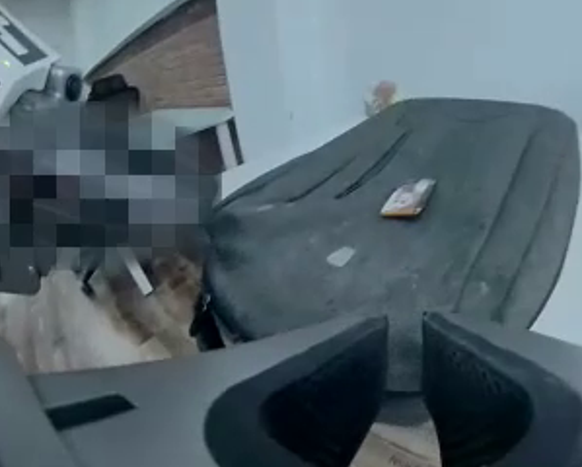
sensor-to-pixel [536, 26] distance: 456 mm
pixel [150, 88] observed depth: 2529 mm
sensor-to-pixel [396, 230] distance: 261 mm
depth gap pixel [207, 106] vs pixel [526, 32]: 1411 mm
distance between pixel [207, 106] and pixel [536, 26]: 1881 mm
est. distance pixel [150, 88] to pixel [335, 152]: 2768 mm
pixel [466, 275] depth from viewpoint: 178 mm
